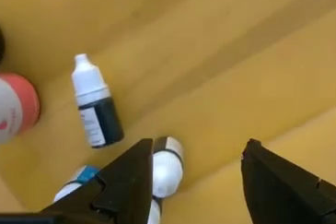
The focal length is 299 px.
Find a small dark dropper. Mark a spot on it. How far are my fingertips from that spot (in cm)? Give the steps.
Where the fingertips would meet: pixel (203, 156), depth ≈ 11.0 cm
Small dark dropper: pixel (98, 108), depth ≈ 15.9 cm
Ahead = object depth - fingertip depth = 15.9 - 11.0 = 4.9 cm
Right of the fingertips ≈ -5.1 cm
Down from the fingertips ≈ -1.7 cm
Distance = √(ahead² + right² + down²) = √(4.9² + (-5.1)² + (-1.7)²) = 7.3 cm
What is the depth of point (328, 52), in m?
0.168
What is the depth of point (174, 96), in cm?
17.4
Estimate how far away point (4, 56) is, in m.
0.173
